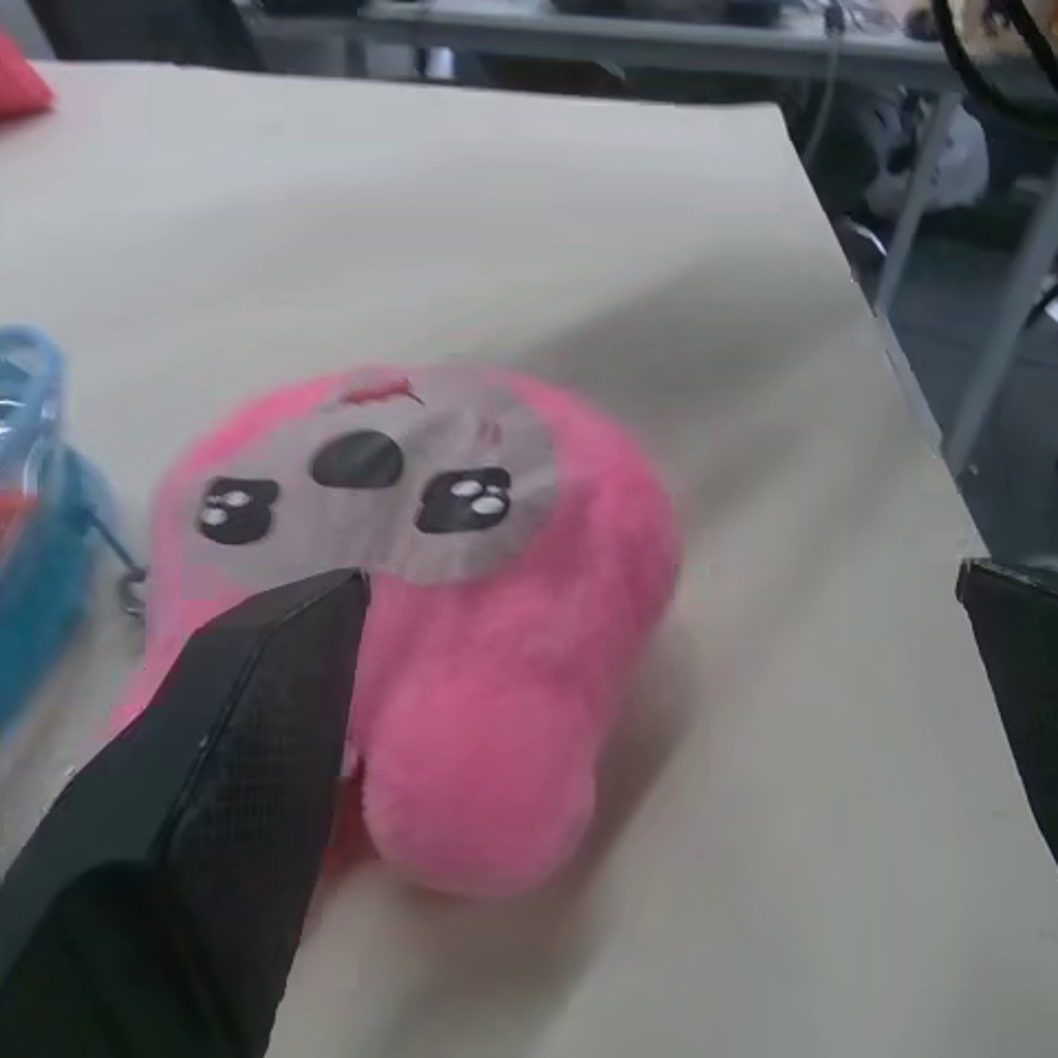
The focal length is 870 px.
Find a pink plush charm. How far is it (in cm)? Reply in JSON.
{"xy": [503, 516], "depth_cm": 14.2}
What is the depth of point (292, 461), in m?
0.157
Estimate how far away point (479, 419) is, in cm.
16.1
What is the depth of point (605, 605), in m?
0.139
